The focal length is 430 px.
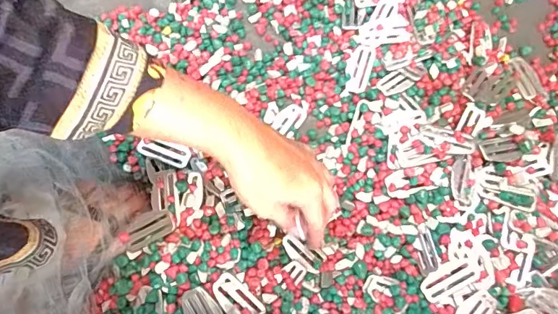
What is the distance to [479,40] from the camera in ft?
1.719

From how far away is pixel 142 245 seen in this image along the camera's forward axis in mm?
429

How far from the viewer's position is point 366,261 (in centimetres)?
47.2

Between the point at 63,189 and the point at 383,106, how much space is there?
343 millimetres

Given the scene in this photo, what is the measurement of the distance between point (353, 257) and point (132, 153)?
0.271 metres

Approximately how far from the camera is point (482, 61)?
518 millimetres

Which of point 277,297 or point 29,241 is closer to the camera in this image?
point 29,241

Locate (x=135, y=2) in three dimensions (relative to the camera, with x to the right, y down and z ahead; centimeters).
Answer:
(-17.5, -18.8, 52.4)

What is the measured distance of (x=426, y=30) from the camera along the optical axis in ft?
1.662

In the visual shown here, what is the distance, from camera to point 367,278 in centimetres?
46.1

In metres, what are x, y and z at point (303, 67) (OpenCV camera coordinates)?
(0.029, -0.107, 0.516)

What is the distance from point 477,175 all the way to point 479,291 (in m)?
0.120

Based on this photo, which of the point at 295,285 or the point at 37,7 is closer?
the point at 37,7

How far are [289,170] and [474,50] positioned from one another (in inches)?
12.91

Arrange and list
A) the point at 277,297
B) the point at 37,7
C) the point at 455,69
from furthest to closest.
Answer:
the point at 455,69, the point at 277,297, the point at 37,7

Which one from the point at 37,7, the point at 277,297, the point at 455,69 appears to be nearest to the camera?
the point at 37,7

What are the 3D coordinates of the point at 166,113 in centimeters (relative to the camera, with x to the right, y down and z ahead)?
(-7.9, -3.0, 30.2)

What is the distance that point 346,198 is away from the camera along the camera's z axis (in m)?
0.470

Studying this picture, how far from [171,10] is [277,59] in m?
0.140

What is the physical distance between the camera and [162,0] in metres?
0.524

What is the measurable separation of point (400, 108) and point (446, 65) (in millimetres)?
75

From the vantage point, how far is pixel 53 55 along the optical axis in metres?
0.261

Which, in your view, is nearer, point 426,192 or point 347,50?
point 426,192
